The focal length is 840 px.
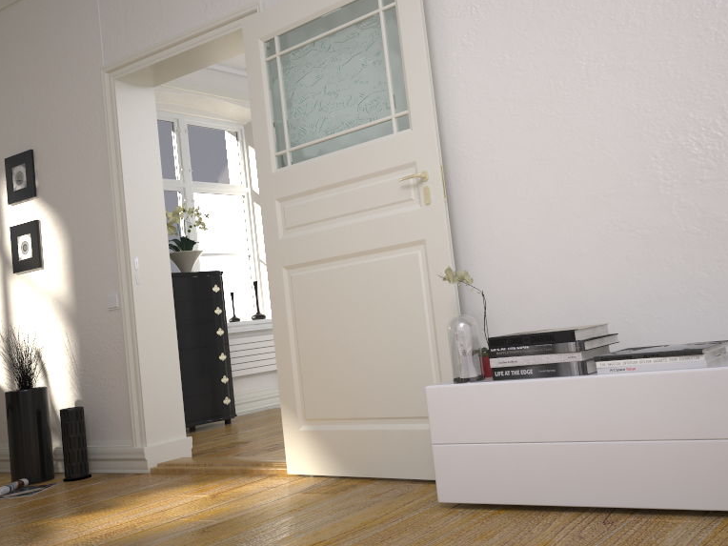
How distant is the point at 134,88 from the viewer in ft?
16.2

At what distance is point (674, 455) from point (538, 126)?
1.38m

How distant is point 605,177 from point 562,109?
32 centimetres

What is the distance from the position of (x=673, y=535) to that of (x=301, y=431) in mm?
1993

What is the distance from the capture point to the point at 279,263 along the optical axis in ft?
13.0

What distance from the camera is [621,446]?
98.5 inches

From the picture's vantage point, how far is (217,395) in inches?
262

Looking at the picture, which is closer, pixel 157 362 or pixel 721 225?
pixel 721 225

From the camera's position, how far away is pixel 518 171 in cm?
327

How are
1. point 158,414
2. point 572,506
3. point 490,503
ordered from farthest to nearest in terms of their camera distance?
point 158,414 → point 490,503 → point 572,506

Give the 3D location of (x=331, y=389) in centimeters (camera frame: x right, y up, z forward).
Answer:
(-14, -51, 377)

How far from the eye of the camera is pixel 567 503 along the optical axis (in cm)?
262

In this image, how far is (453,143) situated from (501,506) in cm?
146

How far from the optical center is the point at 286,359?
13.0 feet

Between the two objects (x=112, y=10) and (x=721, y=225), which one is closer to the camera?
(x=721, y=225)

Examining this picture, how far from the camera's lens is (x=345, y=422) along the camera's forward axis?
12.2 feet

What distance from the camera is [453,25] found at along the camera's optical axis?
344cm

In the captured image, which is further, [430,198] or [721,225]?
[430,198]

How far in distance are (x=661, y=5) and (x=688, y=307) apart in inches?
42.4

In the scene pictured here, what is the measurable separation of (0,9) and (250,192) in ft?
11.3

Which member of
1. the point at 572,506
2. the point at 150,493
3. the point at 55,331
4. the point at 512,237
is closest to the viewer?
the point at 572,506

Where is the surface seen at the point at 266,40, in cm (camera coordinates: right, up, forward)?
(-46, 110, 399)

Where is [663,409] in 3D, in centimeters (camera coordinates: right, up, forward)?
(87, -40, 242)
